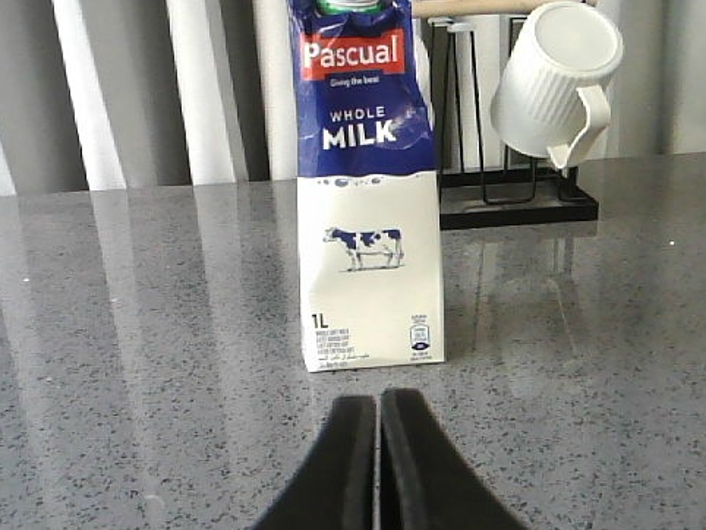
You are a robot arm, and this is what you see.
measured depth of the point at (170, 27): 0.734 m.
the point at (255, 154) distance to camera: 0.798 m.
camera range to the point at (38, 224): 0.688 m.
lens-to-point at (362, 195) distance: 0.342 m.
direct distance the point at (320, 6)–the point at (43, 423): 0.247 m.
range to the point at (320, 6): 0.327 m.
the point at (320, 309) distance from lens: 0.374 m.
